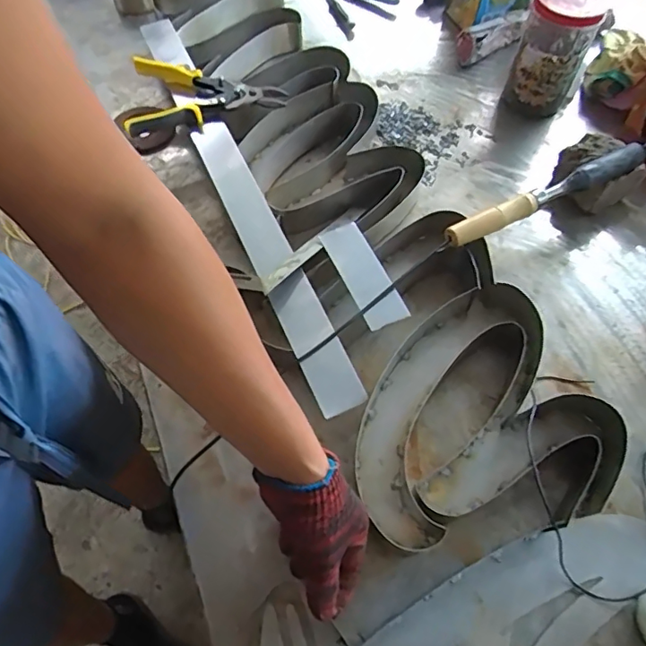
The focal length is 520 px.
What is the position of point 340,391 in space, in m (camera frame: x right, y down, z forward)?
(0.018, 0.072, 0.547)

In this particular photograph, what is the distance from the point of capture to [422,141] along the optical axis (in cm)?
81.6

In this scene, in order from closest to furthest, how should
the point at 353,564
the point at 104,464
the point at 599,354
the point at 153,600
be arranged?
the point at 353,564 < the point at 599,354 < the point at 104,464 < the point at 153,600

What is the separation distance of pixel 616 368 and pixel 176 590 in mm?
1039

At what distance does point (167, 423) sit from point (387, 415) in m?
0.248

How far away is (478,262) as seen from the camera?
0.653 m

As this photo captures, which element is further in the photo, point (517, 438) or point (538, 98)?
point (538, 98)

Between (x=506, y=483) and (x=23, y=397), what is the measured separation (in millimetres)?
505

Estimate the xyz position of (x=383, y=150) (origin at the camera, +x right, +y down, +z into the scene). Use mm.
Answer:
(90, -255, 757)

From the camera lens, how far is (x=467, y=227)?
2.108ft

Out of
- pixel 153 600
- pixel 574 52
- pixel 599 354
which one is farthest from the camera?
pixel 153 600

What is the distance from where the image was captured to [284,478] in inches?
15.89

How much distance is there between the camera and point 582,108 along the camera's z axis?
0.894m

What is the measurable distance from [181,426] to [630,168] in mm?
668

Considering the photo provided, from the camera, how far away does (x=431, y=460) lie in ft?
1.842

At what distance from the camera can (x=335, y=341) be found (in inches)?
22.63

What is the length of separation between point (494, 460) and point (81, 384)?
48.6 cm

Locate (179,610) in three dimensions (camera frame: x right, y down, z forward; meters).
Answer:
(-0.316, 0.635, 1.154)

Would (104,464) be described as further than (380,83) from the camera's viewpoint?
No

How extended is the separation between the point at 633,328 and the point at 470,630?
41.7 cm

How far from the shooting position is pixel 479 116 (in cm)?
83.3

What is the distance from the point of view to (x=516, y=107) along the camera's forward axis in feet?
2.792

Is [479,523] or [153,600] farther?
[153,600]
